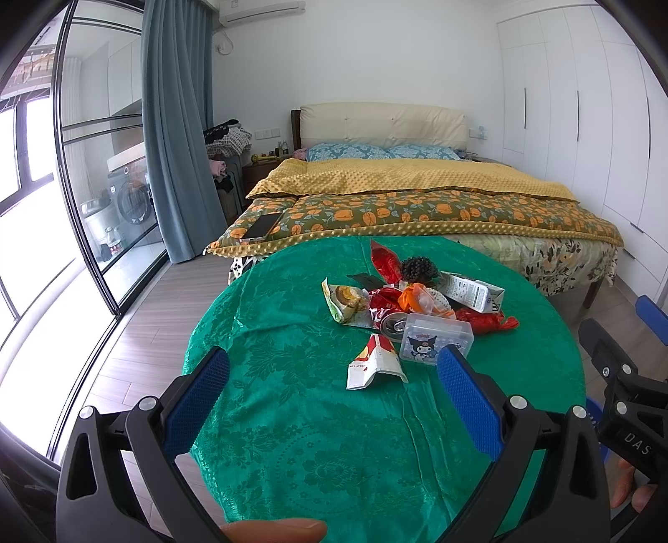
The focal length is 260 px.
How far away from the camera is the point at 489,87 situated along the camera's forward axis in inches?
71.76

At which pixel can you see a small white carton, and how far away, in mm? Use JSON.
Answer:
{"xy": [472, 293], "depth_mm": 341}

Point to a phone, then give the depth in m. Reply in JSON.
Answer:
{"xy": [261, 228], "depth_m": 0.663}

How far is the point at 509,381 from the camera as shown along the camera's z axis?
0.27 metres

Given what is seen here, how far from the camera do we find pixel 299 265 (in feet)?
1.77

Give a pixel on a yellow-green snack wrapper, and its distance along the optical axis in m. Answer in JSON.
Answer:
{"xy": [345, 301], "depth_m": 0.367}

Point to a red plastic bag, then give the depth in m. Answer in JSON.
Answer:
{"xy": [489, 323], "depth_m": 0.331}

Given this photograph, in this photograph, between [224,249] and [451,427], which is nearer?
[451,427]

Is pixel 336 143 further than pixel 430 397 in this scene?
Yes

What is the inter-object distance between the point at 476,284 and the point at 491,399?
0.31 meters

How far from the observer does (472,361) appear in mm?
308

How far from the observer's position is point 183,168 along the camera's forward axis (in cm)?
136.2

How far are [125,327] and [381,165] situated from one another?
170.8 cm

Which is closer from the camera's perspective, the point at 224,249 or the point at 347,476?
the point at 347,476

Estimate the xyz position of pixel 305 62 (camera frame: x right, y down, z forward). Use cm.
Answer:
(-26.6, -210.3, 179.9)

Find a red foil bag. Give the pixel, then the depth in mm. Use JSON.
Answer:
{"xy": [386, 261], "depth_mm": 411}

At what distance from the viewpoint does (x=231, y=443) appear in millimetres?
232

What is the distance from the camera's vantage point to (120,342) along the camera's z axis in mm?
974

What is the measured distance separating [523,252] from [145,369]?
1.54 meters

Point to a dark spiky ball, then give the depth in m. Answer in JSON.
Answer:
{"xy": [420, 270], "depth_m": 0.374}

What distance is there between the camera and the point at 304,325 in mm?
387

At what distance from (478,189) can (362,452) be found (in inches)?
45.69

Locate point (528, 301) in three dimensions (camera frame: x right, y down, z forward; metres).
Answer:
(0.386, 0.041, 0.399)
